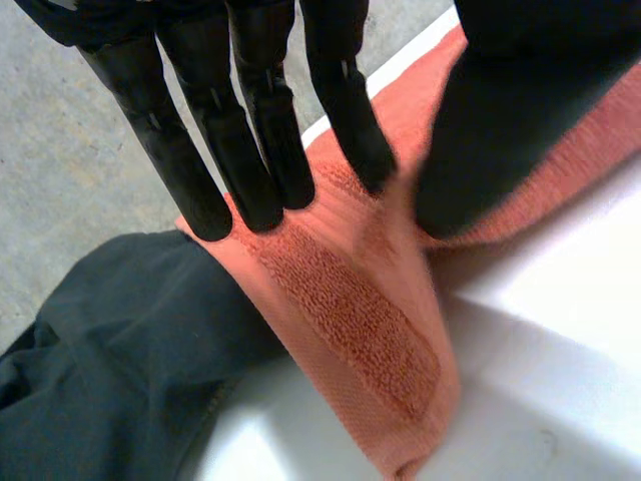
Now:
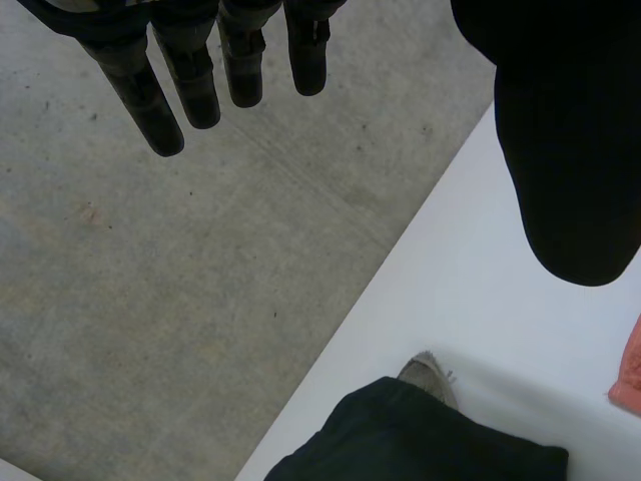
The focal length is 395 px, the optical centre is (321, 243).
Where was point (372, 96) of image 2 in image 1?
out of view
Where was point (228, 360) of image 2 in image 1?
[105, 191]
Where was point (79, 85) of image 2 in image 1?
out of view
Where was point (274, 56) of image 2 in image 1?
out of view
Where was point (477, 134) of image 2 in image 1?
[416, 39]
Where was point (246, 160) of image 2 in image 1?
out of view
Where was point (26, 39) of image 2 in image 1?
out of view
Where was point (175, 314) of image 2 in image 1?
[49, 121]
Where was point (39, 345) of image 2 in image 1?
out of view
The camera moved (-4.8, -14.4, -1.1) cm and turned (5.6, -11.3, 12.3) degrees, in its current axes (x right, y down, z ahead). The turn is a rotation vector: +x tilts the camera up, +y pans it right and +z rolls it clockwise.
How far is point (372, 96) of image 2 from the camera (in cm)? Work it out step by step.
Same point in image 1: out of view, so can't triangulate
Depth by eye: about 68.4 cm
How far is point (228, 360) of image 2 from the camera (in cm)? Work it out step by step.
Same point in image 1: (105, 191)
Lens distortion: small
Corrected for the turn = (105, 191) rotated by (-5.6, 11.3, -12.3) degrees = (196, 268)
Shift in y = 268 - 360 = -92 px
Pixels from centre = 268 - 243 = 25 px
Depth = (focal length * move down - pixels from centre * move ahead) / shift = (395 * (-14.4) - 25 * (-1.1)) / (-92) = (-5688 - (-27.5)) / (-92) = -5660.5 / (-92) = 61.5 cm
